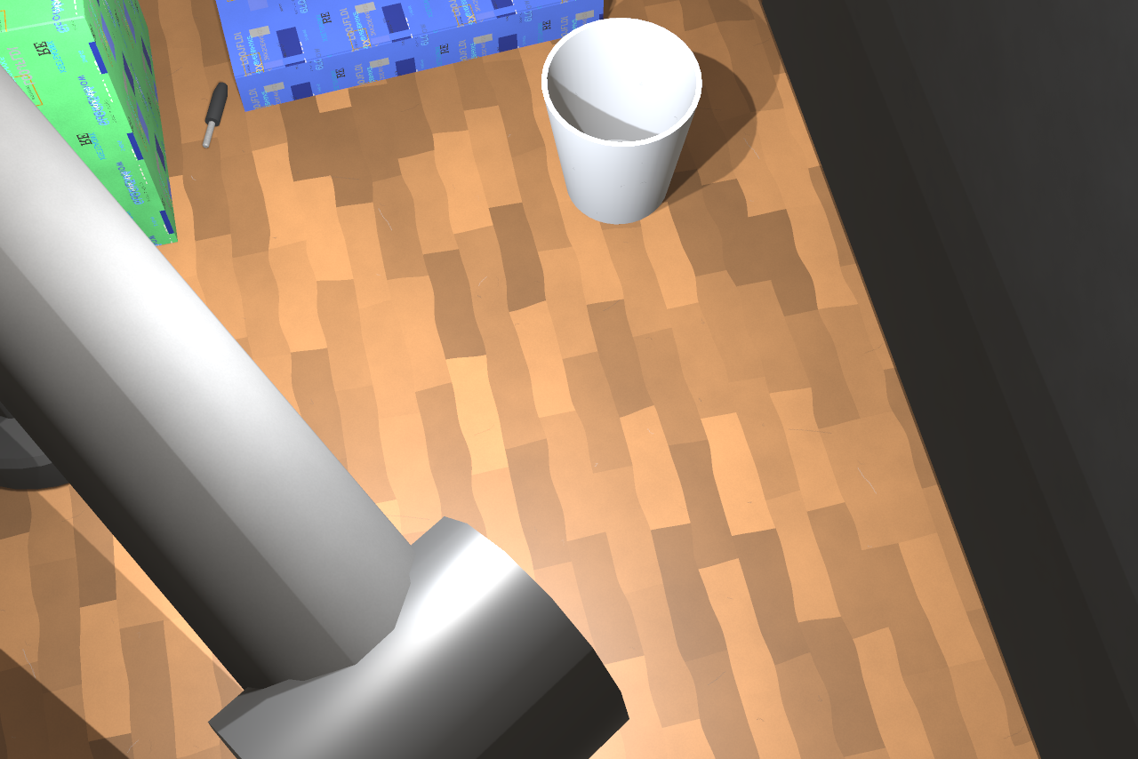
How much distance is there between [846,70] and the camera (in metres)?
1.412

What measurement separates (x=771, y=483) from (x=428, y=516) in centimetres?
18.6

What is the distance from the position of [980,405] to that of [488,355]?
523 mm

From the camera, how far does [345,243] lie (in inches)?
36.35

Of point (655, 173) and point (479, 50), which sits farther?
point (479, 50)

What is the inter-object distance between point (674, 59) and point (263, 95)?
0.257m

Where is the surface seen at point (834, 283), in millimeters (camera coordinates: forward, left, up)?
(910, -153, 55)

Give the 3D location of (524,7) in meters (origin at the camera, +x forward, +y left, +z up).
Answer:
(0.961, 0.027, 0.227)

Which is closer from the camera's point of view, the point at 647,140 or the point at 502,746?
the point at 502,746

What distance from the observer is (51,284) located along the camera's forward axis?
529mm

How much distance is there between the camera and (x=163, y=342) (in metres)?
0.535

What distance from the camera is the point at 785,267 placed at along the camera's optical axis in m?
0.915

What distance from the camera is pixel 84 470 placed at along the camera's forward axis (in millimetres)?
535

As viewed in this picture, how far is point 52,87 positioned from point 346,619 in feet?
1.276

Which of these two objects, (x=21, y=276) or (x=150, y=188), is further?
(x=150, y=188)

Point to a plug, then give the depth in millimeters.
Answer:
[215,111], 956 millimeters

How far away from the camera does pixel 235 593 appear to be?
52.5cm

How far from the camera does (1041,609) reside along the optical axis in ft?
3.981
